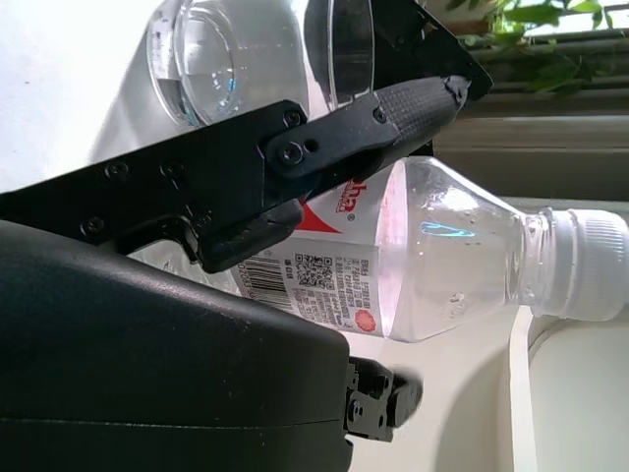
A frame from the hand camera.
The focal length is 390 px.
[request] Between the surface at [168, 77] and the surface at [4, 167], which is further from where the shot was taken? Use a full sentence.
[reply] For the surface at [4, 167] versus the surface at [168, 77], the deeper object is the surface at [168, 77].
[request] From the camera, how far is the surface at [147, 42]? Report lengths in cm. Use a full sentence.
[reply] The z-distance from the camera to the surface at [147, 42] is 15.3cm.
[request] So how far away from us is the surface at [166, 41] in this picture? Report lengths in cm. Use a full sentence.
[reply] The range from the camera to the surface at [166, 41] is 15.6cm.
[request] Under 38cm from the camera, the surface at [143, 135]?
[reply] yes
